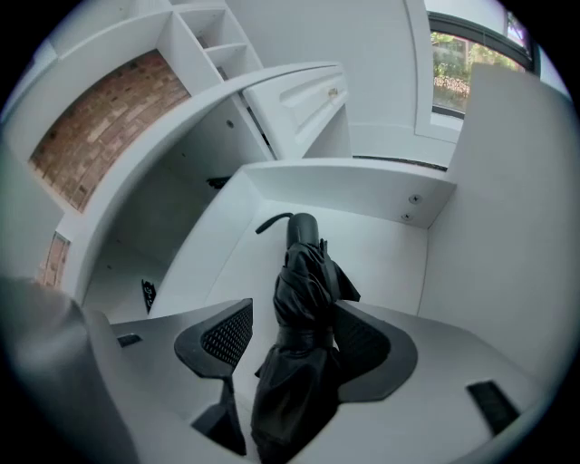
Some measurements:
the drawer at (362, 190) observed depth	14 cm
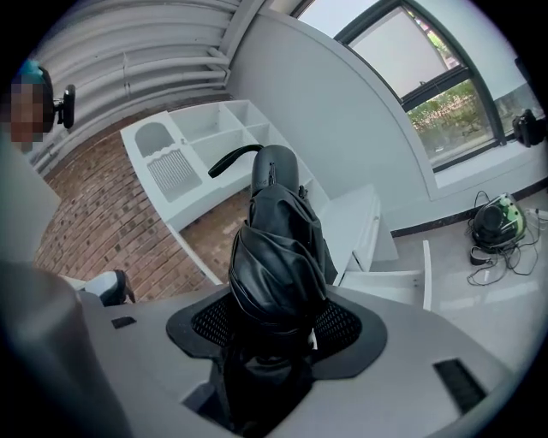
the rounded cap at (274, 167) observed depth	11 cm
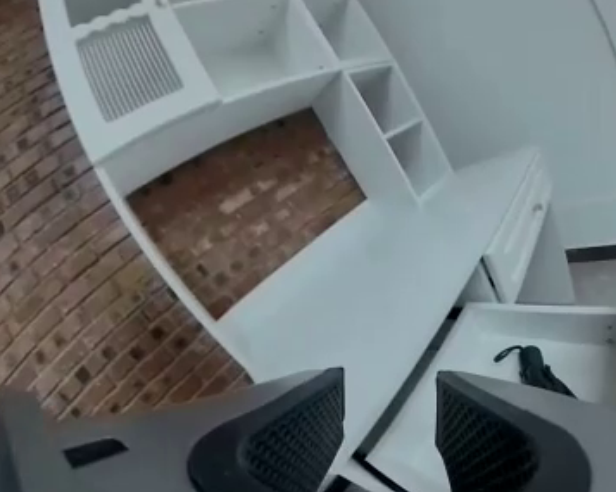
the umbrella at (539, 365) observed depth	27 cm
